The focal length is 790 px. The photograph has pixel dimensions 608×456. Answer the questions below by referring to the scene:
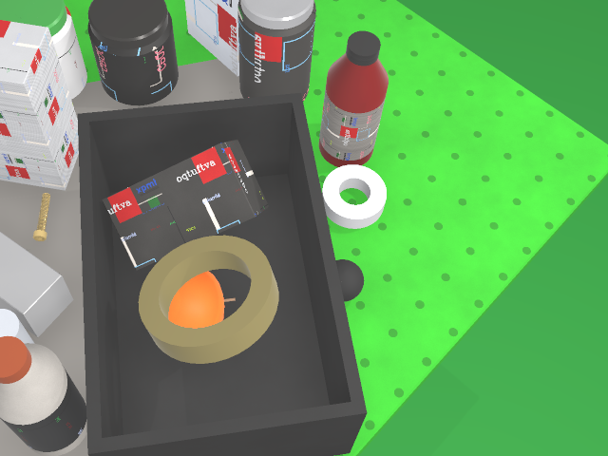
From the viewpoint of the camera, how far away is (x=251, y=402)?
69.3 cm

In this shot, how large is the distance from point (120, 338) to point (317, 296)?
185 millimetres

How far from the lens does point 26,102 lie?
0.67m

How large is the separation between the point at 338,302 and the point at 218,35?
14.80 inches

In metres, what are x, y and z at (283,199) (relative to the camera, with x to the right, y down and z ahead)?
(-0.021, -0.028, 0.798)

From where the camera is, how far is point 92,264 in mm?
622

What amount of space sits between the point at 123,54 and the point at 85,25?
16.1cm

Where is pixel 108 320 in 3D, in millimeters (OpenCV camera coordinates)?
(-165, 78, 665)

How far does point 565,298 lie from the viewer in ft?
5.03

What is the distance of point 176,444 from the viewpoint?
564 mm

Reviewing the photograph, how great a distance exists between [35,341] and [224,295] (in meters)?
0.17

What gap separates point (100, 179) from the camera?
0.72 meters

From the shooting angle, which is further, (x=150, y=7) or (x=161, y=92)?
(x=161, y=92)

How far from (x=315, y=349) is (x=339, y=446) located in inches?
3.94

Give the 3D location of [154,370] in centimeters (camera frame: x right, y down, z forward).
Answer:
(-13.4, 12.7, 70.3)

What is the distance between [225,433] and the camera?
0.56 m

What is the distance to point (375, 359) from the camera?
0.72 m

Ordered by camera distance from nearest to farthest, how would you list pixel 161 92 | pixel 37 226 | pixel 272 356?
1. pixel 272 356
2. pixel 37 226
3. pixel 161 92

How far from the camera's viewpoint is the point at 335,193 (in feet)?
2.58

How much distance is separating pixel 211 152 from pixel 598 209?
1190 mm

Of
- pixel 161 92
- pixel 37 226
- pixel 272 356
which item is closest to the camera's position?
pixel 272 356
